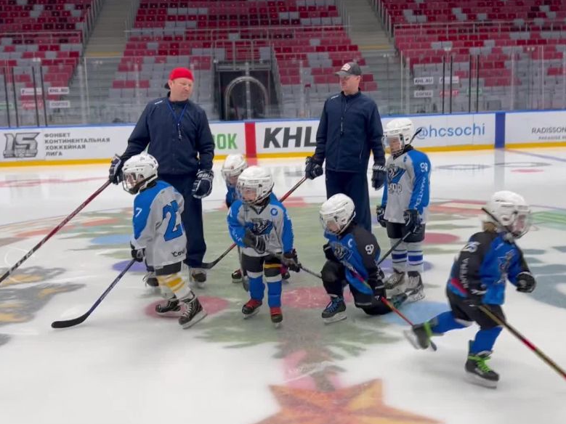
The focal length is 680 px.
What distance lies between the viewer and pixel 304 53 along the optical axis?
1531 cm

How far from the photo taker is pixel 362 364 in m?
3.40

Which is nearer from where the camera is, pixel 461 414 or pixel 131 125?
pixel 461 414

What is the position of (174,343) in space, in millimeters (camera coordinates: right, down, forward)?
(-609, 738, 3834)

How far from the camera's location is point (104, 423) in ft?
9.45

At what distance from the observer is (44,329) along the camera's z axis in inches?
163

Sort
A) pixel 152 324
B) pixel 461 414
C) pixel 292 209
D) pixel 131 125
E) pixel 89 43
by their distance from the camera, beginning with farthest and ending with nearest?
pixel 89 43, pixel 131 125, pixel 292 209, pixel 152 324, pixel 461 414

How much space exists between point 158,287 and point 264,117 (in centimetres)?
967

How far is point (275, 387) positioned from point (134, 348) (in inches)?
39.3

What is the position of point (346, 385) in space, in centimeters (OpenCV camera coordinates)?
(30, 81, 318)

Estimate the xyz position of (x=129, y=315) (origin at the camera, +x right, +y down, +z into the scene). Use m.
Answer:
(-0.98, 0.66, 4.38)

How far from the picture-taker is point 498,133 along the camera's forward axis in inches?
559

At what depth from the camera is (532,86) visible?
46.8 feet

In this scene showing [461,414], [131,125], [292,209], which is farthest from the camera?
[131,125]

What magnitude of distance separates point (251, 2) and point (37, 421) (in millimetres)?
19419

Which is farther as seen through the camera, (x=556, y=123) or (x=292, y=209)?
(x=556, y=123)

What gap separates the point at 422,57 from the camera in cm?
1436

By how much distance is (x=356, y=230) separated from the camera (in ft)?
12.9

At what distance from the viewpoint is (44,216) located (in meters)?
7.94

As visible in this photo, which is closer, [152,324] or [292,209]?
[152,324]

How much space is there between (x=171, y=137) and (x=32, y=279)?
65.0 inches

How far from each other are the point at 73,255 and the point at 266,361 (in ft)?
10.2

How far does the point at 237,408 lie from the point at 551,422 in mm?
1320
